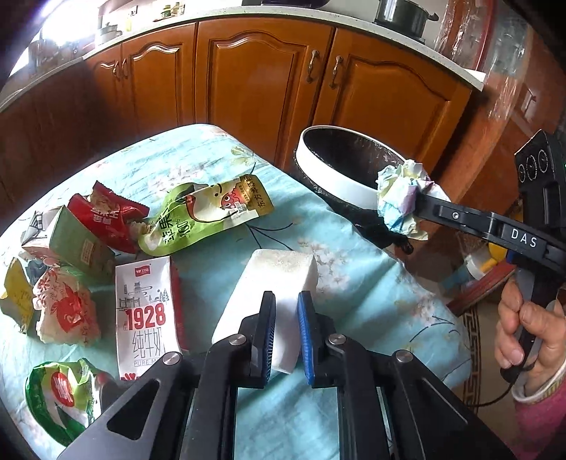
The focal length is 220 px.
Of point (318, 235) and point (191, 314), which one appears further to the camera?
point (318, 235)

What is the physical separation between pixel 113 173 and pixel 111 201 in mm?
117

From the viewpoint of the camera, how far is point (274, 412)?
0.111 meters

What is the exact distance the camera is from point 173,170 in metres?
0.248

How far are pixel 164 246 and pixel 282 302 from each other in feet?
0.352

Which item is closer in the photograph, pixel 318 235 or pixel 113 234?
pixel 113 234

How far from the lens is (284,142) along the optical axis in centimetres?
71.7

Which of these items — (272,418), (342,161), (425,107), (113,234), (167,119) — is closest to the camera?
(272,418)

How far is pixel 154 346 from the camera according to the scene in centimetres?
10.3

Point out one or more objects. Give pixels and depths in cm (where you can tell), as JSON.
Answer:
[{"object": "green pouch", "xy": [205, 216], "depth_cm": 18.1}, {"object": "black-lined trash bin", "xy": [336, 176], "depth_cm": 23.8}, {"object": "white foam block", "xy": [276, 272], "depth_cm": 14.2}, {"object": "red wrapper", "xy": [105, 216], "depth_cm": 13.6}, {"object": "green carton", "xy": [74, 243]}]

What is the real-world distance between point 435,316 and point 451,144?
2.402ft

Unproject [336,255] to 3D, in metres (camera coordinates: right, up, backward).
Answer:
(0.048, -0.013, -0.204)

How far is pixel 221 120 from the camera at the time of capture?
2.295 ft

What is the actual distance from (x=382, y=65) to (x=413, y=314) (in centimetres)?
64.6

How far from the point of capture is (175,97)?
2.109 ft

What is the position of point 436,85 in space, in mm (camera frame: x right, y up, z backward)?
(444, 462, -402)

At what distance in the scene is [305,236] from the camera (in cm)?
21.3

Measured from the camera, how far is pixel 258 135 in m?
0.720
